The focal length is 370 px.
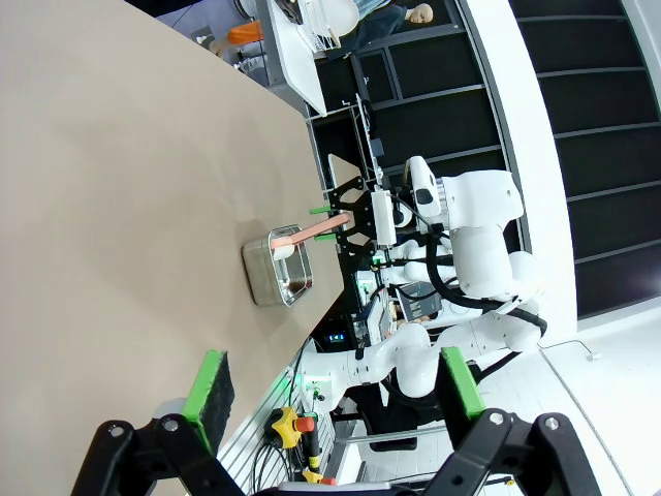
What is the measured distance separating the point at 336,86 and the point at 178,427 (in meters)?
4.379

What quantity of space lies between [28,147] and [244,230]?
400 millimetres

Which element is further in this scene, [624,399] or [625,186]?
[625,186]

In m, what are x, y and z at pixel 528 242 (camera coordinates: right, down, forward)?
(2.170, -0.126, 3.711)

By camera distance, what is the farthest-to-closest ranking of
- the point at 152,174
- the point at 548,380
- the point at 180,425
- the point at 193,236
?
the point at 548,380 > the point at 193,236 > the point at 152,174 > the point at 180,425

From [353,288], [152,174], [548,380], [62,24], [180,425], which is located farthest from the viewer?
[548,380]

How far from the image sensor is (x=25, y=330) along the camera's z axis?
20.9 cm

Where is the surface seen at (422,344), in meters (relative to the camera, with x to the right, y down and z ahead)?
(0.266, 0.259, 1.030)

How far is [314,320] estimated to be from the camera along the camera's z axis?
2.847 feet

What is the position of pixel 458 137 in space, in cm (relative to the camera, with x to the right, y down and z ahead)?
(138.9, -125.4, 377.3)

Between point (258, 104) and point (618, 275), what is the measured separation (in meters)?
4.604

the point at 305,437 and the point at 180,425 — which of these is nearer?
the point at 180,425

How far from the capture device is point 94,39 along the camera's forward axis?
31.0 cm

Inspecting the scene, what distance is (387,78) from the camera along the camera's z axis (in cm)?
380.8

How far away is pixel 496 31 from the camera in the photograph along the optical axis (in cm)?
330.6

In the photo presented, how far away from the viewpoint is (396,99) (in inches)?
150.57

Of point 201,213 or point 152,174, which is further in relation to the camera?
point 201,213

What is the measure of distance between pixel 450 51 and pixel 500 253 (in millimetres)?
3890

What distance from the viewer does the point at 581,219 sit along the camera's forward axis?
11.651ft

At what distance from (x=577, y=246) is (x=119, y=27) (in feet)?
14.733

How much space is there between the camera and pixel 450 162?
3.848m

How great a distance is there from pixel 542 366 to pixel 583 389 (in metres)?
0.632

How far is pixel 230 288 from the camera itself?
0.533 m
